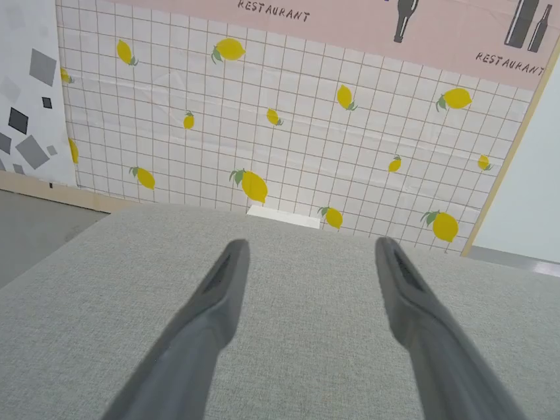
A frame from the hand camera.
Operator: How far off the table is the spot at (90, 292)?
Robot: It's 0 inches up.
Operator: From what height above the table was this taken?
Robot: The camera is at 8 inches.
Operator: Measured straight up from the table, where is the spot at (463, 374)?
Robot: It's 6 inches up.
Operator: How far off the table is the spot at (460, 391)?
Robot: It's 6 inches up.
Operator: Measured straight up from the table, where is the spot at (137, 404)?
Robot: It's 6 inches up.
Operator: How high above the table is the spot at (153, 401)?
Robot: It's 6 inches up.
